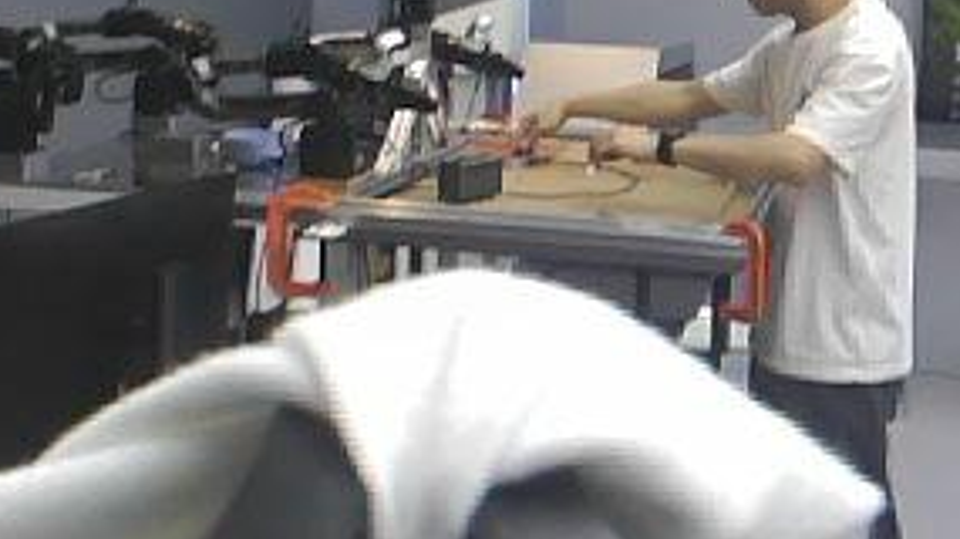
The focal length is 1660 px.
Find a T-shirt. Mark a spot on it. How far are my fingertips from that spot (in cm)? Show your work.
Where the fingertips would meet: pixel (410, 499), depth ≈ 12.2 cm
T-shirt: pixel (833, 82), depth ≈ 247.1 cm
Ahead = object depth - fingertip depth = 247.1 - 12.2 = 234.9 cm
Right of the fingertips ≈ 65.4 cm
Down from the fingertips ≈ -0.2 cm
Straight-line distance = √(ahead² + right² + down²) = √(234.9² + 65.4² + (-0.2)²) = 243.8 cm
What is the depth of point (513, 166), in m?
2.993
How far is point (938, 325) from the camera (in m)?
5.045
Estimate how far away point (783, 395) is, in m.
2.520
